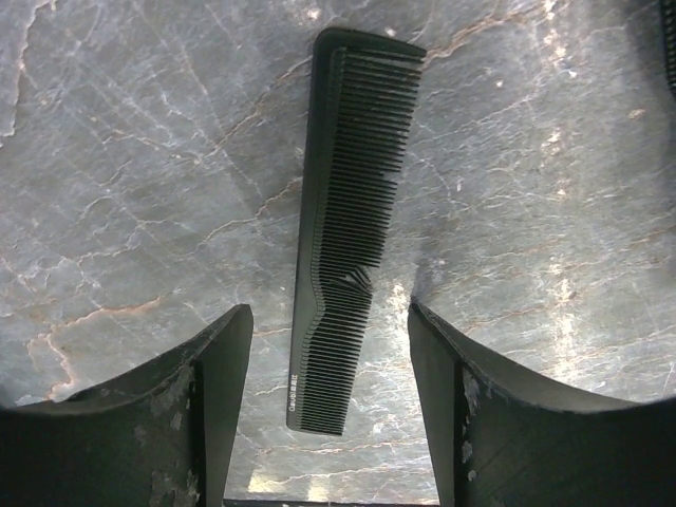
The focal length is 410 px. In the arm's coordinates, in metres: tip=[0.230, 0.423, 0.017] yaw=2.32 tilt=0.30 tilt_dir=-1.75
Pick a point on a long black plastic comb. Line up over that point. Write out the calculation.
Long black plastic comb: pixel (364, 73)
Where the gripper would land: (333, 303)
Offset right in the image ≈ 0.009 m
Offset up in the image ≈ 0.080 m
Image right, in the arm's axes = (cos(yaw), sin(yaw)) = (cos(2.32), sin(2.32)) = (-0.681, 0.732)
Image up, in the arm's axes = (-sin(yaw), cos(yaw)) = (-0.732, -0.681)
Move = offset right × image right + offset up × image up = 0.009 × (-0.681, 0.732) + 0.080 × (-0.732, -0.681) = (-0.065, -0.048) m
Target = tip + move = (0.230, 0.423) + (-0.065, -0.048) = (0.165, 0.375) m
Distance to move = √((-0.065)² + (-0.048)²) = 0.081 m
Lined up to begin with (within 0.02 m)? 0.081 ≥ 0.02, so no
